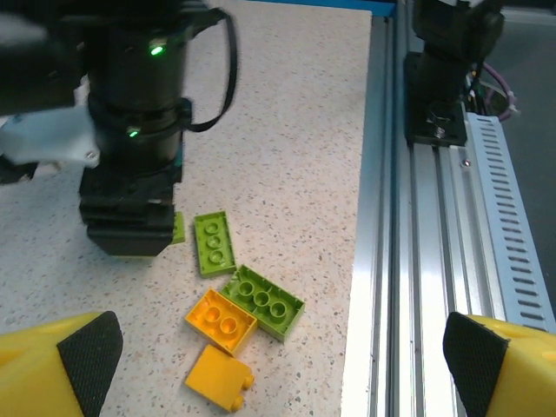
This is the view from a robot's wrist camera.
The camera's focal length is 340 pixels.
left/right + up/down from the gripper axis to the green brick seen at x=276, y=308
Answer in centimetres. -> 0.5 left; 12.5 down
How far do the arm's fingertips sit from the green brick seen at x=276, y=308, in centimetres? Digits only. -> 18.7
